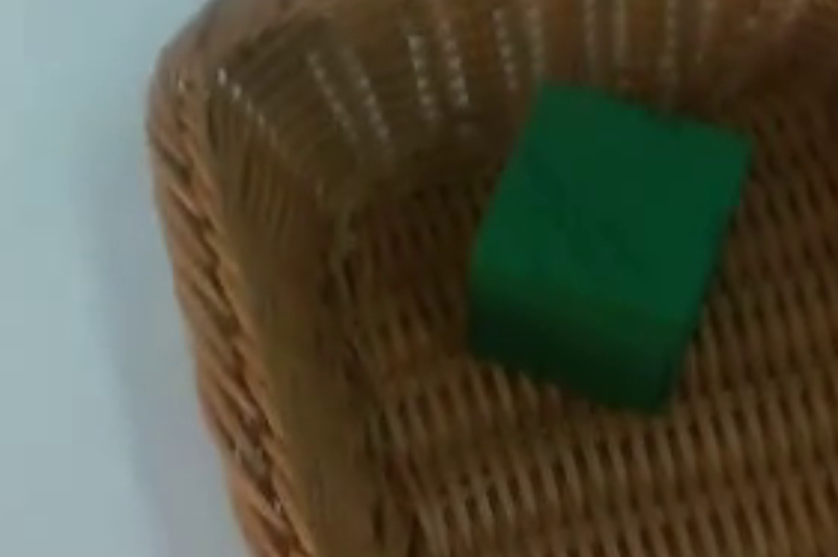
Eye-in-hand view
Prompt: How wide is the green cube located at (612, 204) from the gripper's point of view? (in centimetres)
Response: 4.9

